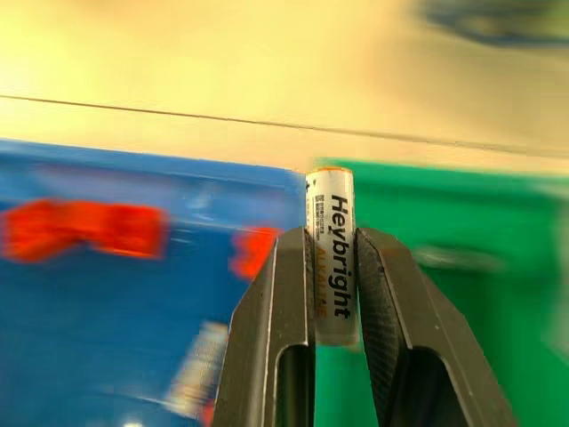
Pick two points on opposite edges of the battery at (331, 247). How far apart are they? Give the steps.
Actual size ~ 4.6 cm
Endpoints: (328, 167), (335, 345)
Size in pixels = sqrt((335 - 328)**2 + (345 - 167)**2) = 178 px
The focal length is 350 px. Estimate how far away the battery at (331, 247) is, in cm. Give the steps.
Depth = focal length * actual size / size in pixels = 350 * 4.6 / 178 = 9.0 cm
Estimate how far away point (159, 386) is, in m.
0.189
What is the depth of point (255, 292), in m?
0.069
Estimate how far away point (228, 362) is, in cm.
5.7
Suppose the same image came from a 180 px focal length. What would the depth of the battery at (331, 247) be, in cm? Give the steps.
Depth = focal length * actual size / size in pixels = 180 * 4.6 / 178 = 4.7 cm
